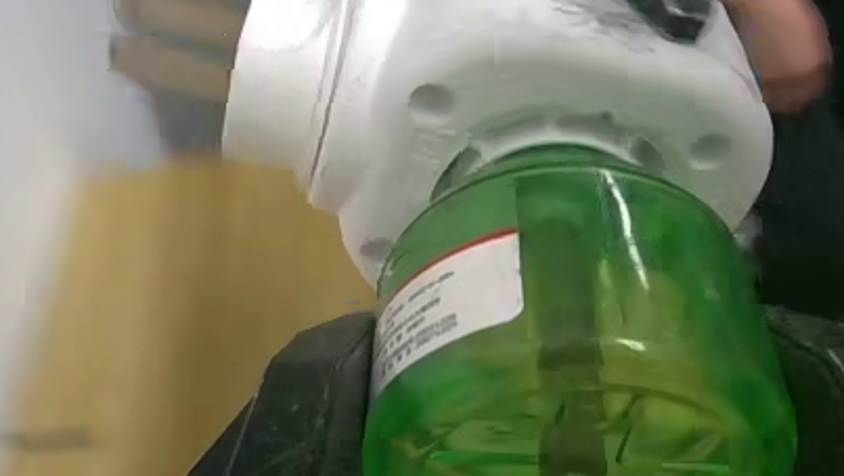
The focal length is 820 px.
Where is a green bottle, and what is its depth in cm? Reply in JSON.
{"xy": [581, 416], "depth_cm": 7.4}
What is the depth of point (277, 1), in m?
0.10
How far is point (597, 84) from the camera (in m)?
0.09
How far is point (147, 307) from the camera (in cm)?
45.4
